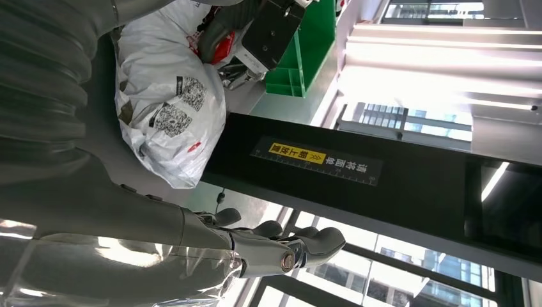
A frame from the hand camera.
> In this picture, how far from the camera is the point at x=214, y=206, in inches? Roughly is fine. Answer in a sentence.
From the lens, the point at x=214, y=206 is about 23 in away.
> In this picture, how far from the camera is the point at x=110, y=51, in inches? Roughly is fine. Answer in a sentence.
From the lens, the point at x=110, y=51 is about 11 in away.
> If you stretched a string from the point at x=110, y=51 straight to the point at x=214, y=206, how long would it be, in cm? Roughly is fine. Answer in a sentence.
The straight-line distance between the point at x=110, y=51 and the point at x=214, y=206 is 36 cm.
